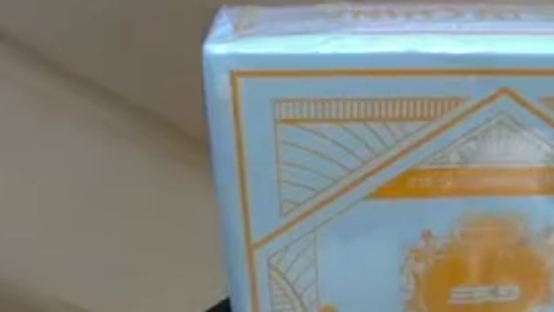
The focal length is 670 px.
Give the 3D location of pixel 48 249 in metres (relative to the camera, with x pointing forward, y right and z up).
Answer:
(0.159, -0.050, -0.021)

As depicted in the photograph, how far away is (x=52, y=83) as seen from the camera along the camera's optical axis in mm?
140

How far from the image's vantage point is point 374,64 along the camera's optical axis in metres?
0.07

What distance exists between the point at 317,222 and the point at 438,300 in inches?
0.78

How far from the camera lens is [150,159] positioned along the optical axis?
14.6 cm

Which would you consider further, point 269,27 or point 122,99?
point 122,99

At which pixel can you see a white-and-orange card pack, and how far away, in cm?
(485, 265), 8.0 cm

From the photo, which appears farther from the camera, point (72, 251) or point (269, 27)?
point (72, 251)

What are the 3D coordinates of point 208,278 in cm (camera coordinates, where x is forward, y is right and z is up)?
(16.0, -1.5, -2.9)

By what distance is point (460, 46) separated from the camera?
0.225ft

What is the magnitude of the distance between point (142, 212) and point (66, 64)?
3.5 centimetres

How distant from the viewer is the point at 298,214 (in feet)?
0.26

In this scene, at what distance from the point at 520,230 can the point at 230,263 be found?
1.39 inches

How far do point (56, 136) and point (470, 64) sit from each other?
0.10 metres

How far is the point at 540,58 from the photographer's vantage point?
0.07 metres

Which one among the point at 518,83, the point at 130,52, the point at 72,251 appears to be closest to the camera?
the point at 518,83

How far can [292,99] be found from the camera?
0.07m

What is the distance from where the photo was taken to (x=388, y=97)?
7.0cm
